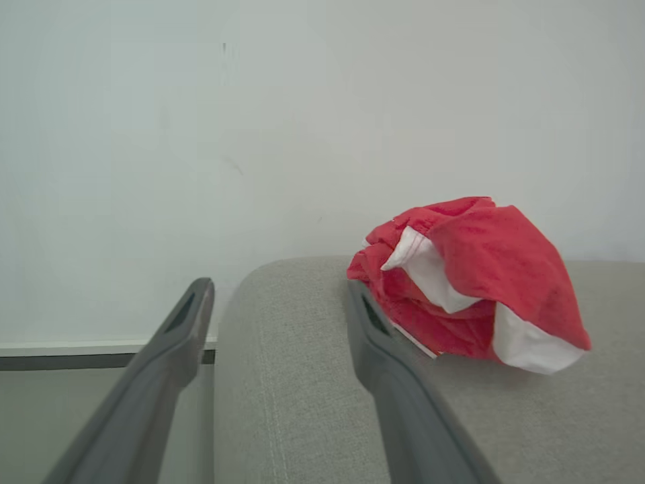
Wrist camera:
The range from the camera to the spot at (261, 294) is 394 mm.
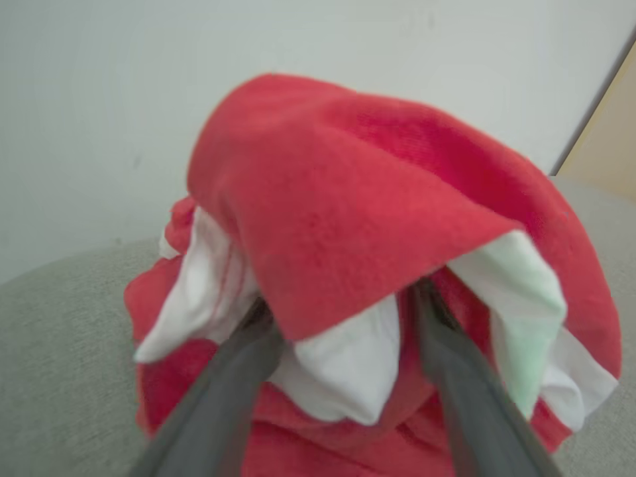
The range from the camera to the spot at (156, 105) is 331 mm.
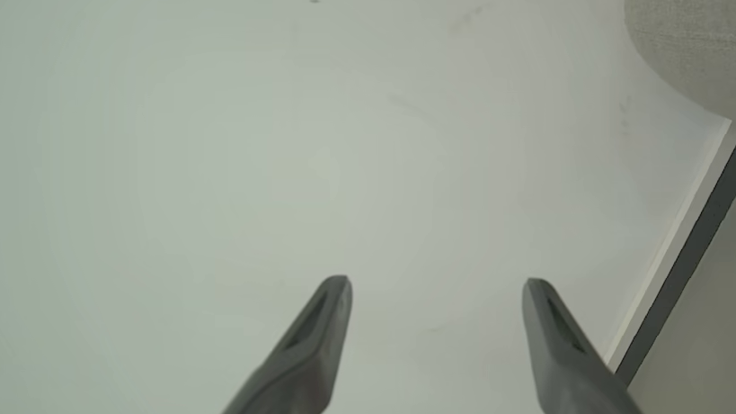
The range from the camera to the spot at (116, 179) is 608 mm.
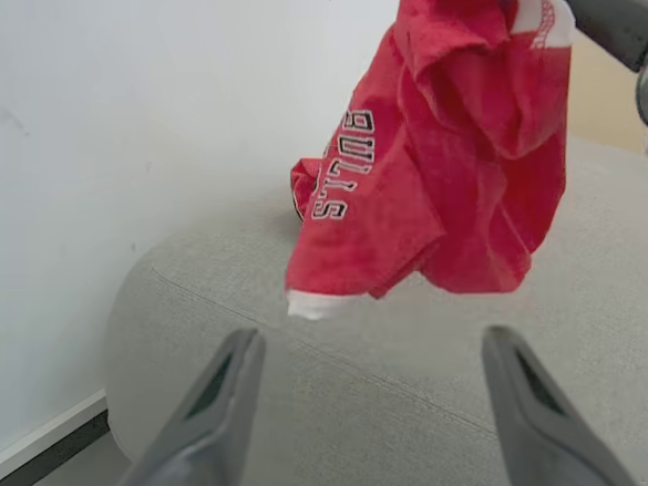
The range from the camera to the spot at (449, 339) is 460 mm.
